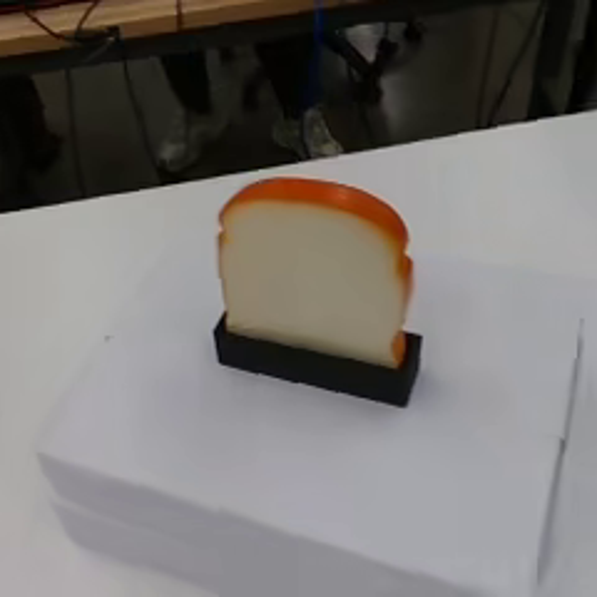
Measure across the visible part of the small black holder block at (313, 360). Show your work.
Actual span: about 11.6 cm
Opposite edges: (217, 350), (415, 371)
Apparent span = sqrt((415 - 217)^2 + (371 - 350)^2) = 199 px
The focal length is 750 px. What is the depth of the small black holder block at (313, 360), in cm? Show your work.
Depth = focal length * actual span / apparent span = 750 * 11.6 / 199 = 43.7 cm
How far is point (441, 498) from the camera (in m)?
0.39
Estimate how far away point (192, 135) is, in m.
2.30
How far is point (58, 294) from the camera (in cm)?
68.6
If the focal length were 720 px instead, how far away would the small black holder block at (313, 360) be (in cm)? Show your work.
Depth = focal length * actual span / apparent span = 720 * 11.6 / 199 = 42.0 cm
